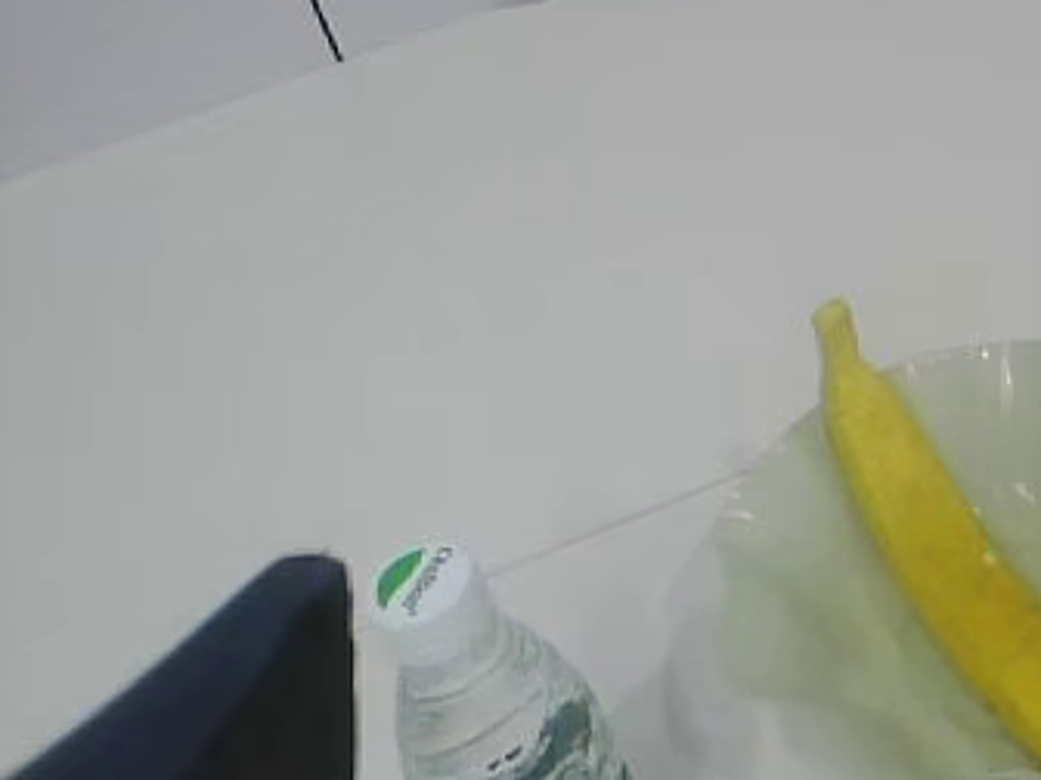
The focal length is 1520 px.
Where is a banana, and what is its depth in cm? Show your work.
Location: (989, 620)
Edges: (899, 583), (981, 526)
Size in the image = √((981 - 899)² + (583 - 526)²) = 100 px
True size ≈ 3.7 cm
Depth = focal length × true size / size in the image = 1520 × 3.7 / 100 = 56.2 cm
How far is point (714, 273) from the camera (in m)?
0.801
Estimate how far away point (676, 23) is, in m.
1.051
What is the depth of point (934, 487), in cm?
57.6
